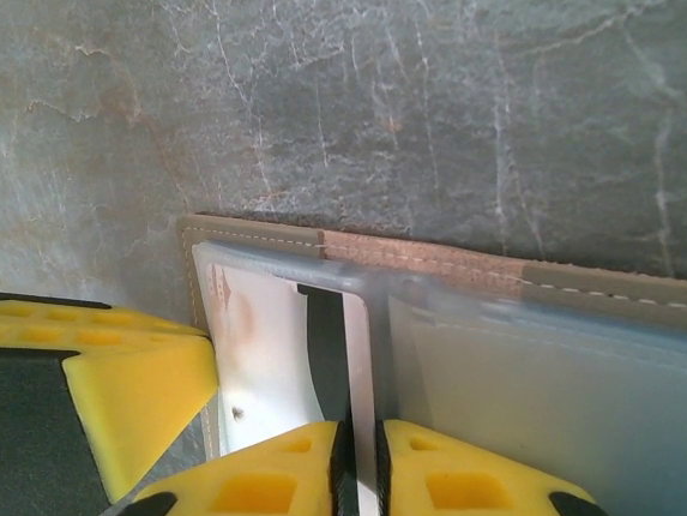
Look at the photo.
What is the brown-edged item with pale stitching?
It looks like an open wallet or card holder with plastic sleeves.
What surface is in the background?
It is a grey, stone-like surface with pale veins.
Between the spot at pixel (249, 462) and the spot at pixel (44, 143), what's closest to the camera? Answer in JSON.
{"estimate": "spot at pixel (249, 462)"}
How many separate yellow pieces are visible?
There are three yellow pieces visible.
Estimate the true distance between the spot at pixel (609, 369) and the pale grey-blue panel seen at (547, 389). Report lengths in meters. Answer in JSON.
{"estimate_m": 0.010}
